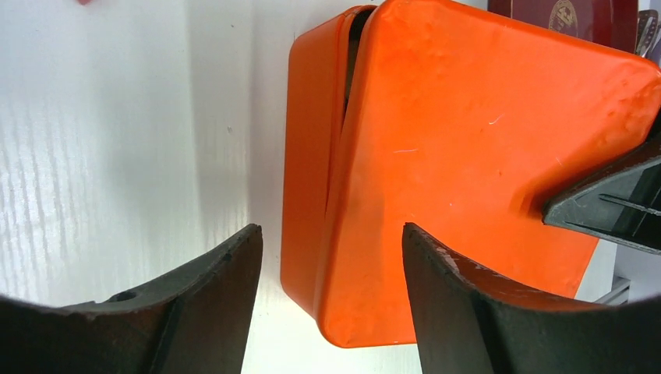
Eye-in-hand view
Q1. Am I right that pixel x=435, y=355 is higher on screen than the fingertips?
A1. no

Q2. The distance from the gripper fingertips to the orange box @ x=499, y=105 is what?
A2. 10.8 centimetres

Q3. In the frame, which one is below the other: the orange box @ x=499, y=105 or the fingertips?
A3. the fingertips

